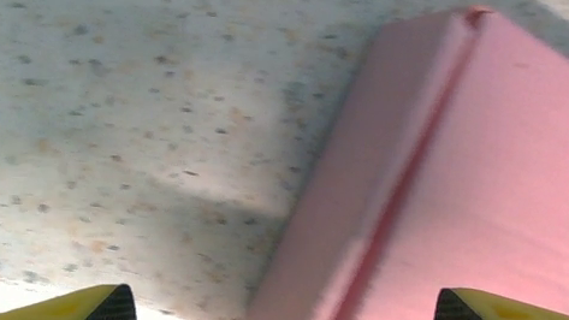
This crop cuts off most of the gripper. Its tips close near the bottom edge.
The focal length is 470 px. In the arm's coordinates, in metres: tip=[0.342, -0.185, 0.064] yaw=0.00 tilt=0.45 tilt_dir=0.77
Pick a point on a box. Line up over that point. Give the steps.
Box: at (543, 213)
Spot straight below the gripper: (228, 225)
Gap right in the image ≈ 0.075 m
Gap up in the image ≈ 0.010 m
Image right, in the arm's axes = (cos(yaw), sin(yaw)) = (cos(0.00), sin(0.00)) = (1.000, 0.000)
Image up, in the arm's axes = (-sin(yaw), cos(yaw)) = (0.000, 1.000)
Move = gap right × image right + gap up × image up = 0.075 × (1.000, 0.000) + 0.010 × (0.000, 1.000) = (0.075, 0.010) m
New position = tip + move = (0.342, -0.185) + (0.075, 0.010) = (0.417, -0.175) m
Distance to move = √(0.075² + 0.010²) = 0.076 m
Lined up already (within 0.02 m)? 0.076 ≥ 0.02, so no
